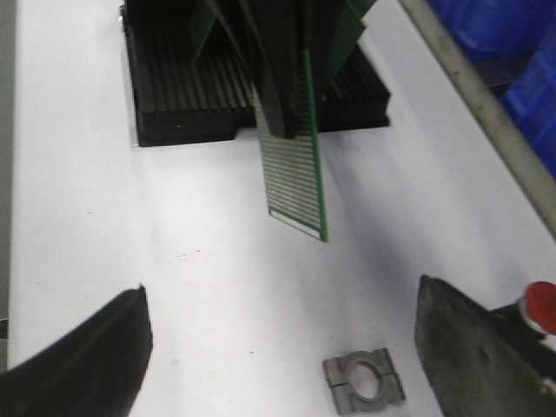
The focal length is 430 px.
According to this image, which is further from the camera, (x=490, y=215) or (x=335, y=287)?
(x=490, y=215)

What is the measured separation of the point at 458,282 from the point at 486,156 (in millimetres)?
167

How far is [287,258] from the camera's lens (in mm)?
372

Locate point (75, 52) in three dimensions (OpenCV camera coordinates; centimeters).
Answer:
(-21.2, -15.4, 45.6)

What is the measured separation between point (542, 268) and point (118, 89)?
45.1 cm

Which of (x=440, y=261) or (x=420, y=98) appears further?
(x=420, y=98)

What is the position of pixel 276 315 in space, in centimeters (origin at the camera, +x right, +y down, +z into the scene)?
(0.1, 9.4, 34.4)

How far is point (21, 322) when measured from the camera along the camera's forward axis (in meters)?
0.310

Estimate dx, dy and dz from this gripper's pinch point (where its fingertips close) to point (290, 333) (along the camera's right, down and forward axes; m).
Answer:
(0.009, 0.074, 0.221)

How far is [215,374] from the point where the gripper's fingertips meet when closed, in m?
0.224

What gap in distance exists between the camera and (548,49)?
40.4 cm

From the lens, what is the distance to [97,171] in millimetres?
386

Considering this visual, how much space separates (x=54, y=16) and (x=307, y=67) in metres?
0.431

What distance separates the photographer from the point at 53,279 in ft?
1.081

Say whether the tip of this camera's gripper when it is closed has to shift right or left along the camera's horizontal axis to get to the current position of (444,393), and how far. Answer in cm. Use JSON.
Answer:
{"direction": "right", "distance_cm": 3.6}

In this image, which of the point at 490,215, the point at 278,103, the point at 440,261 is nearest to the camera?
the point at 278,103

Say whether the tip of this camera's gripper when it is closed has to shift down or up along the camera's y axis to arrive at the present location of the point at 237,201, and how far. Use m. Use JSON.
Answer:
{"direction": "up", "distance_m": 0.030}

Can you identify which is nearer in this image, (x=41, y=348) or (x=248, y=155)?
(x=41, y=348)

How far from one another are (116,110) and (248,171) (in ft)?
0.475

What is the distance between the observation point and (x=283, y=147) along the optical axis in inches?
7.67

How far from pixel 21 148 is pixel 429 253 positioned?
0.382 meters

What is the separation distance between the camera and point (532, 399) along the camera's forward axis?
67 millimetres

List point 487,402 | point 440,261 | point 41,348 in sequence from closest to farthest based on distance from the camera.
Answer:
1. point 487,402
2. point 41,348
3. point 440,261

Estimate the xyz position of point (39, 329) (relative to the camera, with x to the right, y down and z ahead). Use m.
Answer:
(-0.169, 0.094, 0.309)

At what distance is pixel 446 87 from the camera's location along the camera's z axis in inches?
20.83

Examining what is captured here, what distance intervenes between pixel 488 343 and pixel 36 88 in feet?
1.504

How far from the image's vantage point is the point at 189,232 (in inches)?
14.56
